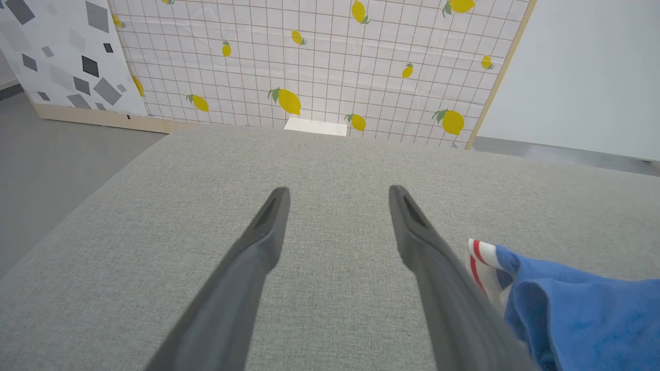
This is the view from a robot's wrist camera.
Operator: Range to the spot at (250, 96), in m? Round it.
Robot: Maybe 0.91 m.
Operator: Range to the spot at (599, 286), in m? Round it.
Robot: Maybe 0.19 m.
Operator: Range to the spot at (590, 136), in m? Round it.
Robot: Maybe 1.06 m.
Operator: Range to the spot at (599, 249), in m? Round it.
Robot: Maybe 0.26 m.
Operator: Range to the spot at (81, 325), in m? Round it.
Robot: Maybe 0.17 m.
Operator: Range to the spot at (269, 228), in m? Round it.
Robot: Maybe 0.08 m.
